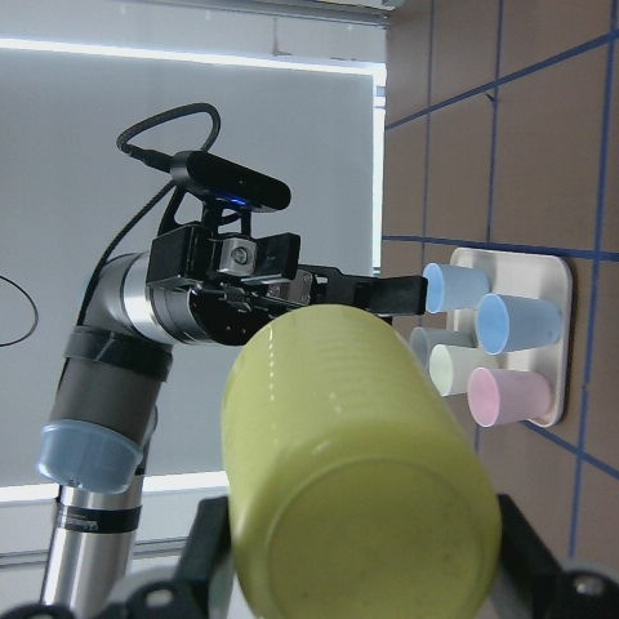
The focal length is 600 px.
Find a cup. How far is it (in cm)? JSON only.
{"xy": [510, 323], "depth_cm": 71.2}
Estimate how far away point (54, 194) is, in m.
1.925
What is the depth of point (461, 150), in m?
0.992
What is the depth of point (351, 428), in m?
0.120
